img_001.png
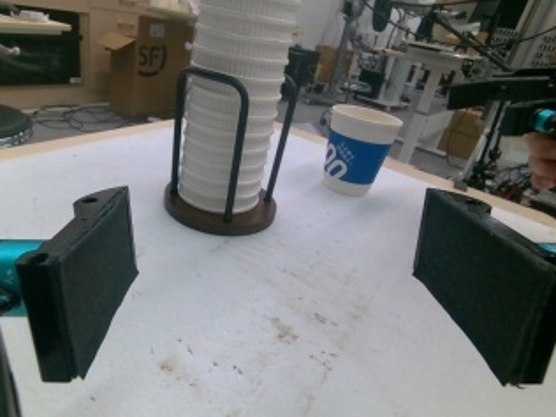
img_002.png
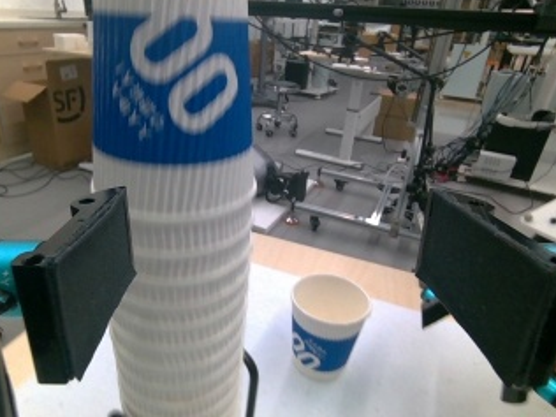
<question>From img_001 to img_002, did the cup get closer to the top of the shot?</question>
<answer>no</answer>
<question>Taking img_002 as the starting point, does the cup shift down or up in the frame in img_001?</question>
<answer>up</answer>
